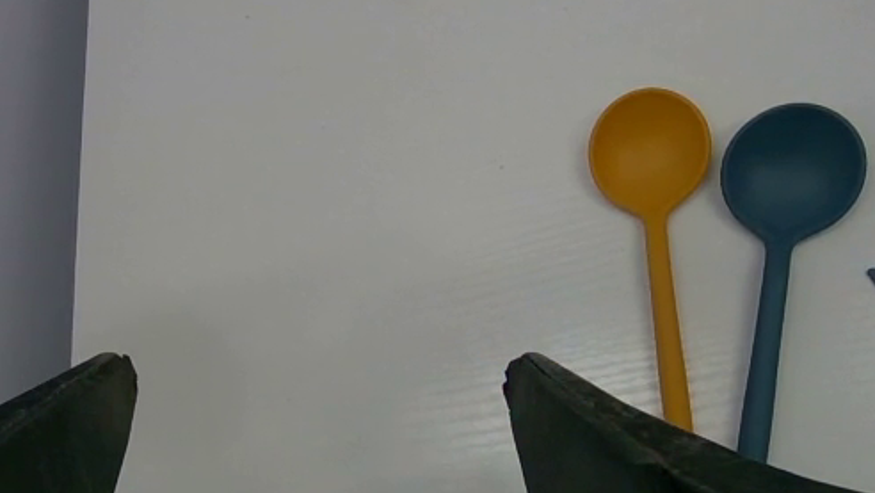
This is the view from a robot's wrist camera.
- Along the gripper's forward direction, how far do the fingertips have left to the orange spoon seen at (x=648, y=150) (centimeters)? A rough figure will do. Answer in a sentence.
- Counting only the direction the gripper points, the orange spoon seen at (x=648, y=150) is ahead of the jaw tips by 12 centimeters.
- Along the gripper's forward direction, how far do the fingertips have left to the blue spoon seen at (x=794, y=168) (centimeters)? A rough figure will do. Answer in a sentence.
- Counting only the direction the gripper points, the blue spoon seen at (x=794, y=168) is ahead of the jaw tips by 9 centimeters.
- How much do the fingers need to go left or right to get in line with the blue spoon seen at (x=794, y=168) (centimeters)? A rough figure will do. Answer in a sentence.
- The sideways correction needed to align the end effector with the blue spoon seen at (x=794, y=168) is 16 centimeters to the right.
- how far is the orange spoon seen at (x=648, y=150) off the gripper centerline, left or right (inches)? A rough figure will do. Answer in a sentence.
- For the fingers to line up with the orange spoon seen at (x=648, y=150), the hand should shift 5 inches to the right.
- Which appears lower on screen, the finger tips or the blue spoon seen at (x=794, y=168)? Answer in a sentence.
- In the photo, the finger tips appear lower than the blue spoon seen at (x=794, y=168).
